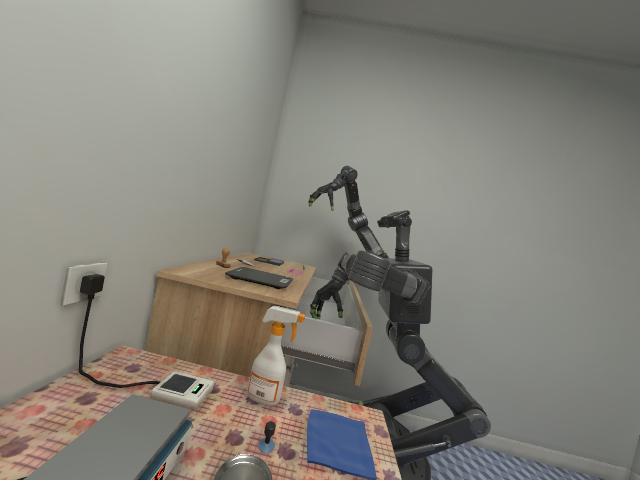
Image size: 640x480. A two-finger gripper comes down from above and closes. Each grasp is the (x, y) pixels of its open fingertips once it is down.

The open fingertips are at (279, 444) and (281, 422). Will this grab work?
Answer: No

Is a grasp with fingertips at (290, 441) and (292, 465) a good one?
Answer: No

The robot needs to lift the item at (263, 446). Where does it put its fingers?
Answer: [[257, 438], [278, 442]]

